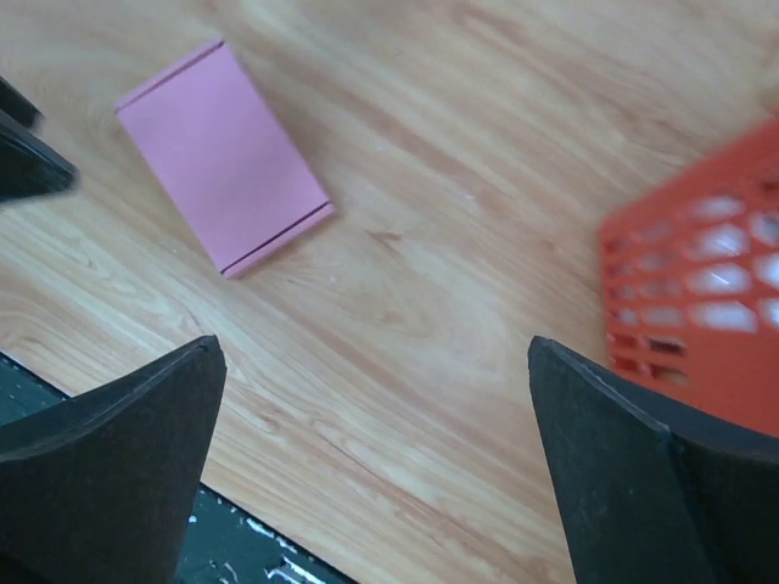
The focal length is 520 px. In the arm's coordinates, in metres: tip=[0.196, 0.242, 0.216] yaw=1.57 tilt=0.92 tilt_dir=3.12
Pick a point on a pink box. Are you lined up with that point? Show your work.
Pink box: at (229, 167)
Where the gripper would land if lowered vertically: (362, 329)
Offset right in the image ≈ -0.083 m
Offset up in the image ≈ 0.102 m
Image right, in the arm's axes = (cos(yaw), sin(yaw)) = (cos(1.57), sin(1.57)) = (0.001, 1.000)
Image up, in the arm's axes = (-sin(yaw), cos(yaw)) = (-1.000, 0.001)
Move = offset right · image right + offset up · image up = -0.083 · (0.001, 1.000) + 0.102 · (-1.000, 0.001) = (-0.102, -0.083) m
Goal = tip + move = (0.196, 0.242) + (-0.102, -0.083) = (0.094, 0.159) m
Length of the move = √((-0.102)² + (-0.083)²) = 0.132 m
Lined up (within 0.02 m)? 0.132 ≥ 0.02, so no
